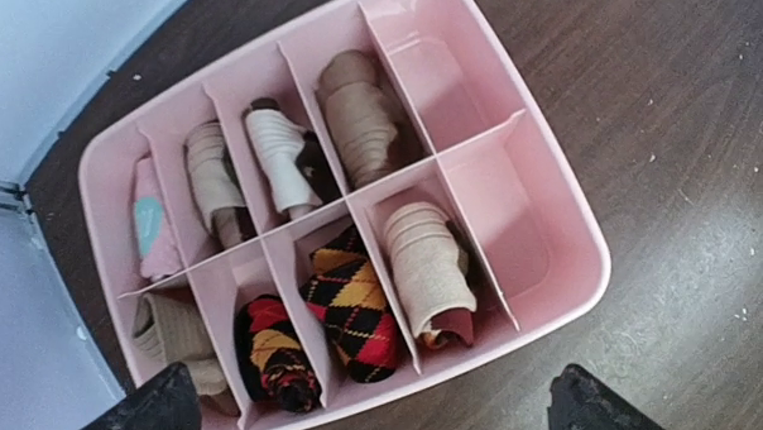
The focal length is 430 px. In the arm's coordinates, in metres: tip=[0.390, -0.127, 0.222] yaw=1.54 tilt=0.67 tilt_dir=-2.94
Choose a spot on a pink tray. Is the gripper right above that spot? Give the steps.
Pink tray: at (494, 167)
Going straight down, the gripper lands at: (418, 322)
Error right in the image: about 0.054 m
Error up in the image: about 0.105 m
Image right, in the arm's axes = (cos(yaw), sin(yaw)) = (cos(1.54), sin(1.54)) = (0.031, 1.000)
Image up, in the arm's axes = (-sin(yaw), cos(yaw)) = (-1.000, 0.031)
Move = error right * image right + error up * image up = 0.054 * (0.031, 1.000) + 0.105 * (-1.000, 0.031) = (-0.103, 0.057) m
Target = tip + move = (0.390, -0.127) + (-0.103, 0.057) = (0.287, -0.070) m
Length of the move = sqrt((-0.103)^2 + 0.057^2) = 0.118 m
Lined up (within 0.02 m)? 0.118 >= 0.02, so no
